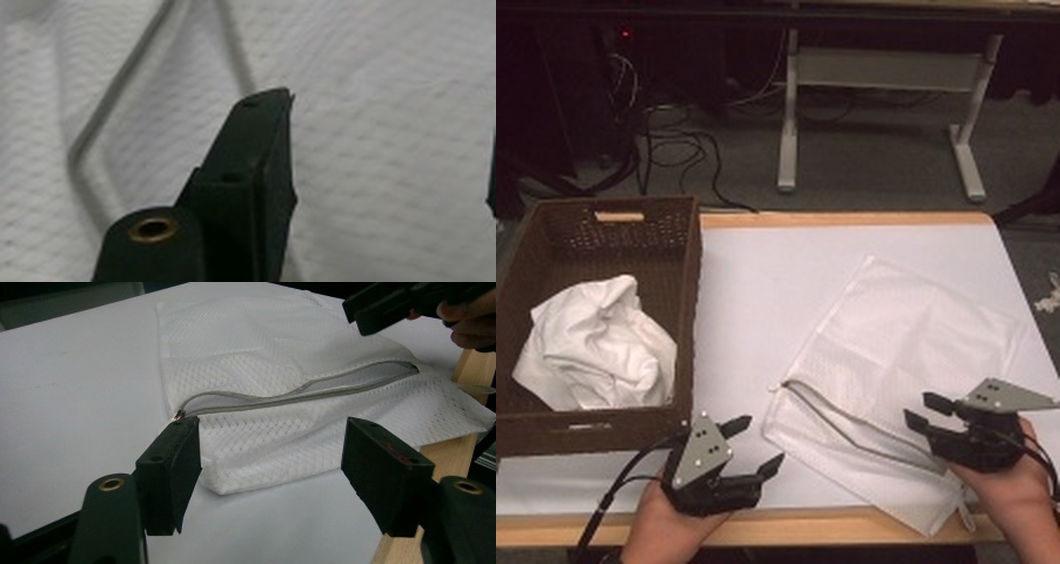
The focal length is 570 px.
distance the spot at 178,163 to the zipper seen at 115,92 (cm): 4
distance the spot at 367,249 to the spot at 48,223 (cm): 10
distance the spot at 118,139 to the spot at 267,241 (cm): 13
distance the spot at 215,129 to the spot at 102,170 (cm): 4
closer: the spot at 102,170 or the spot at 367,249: spot at 367,249
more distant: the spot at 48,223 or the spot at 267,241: spot at 48,223
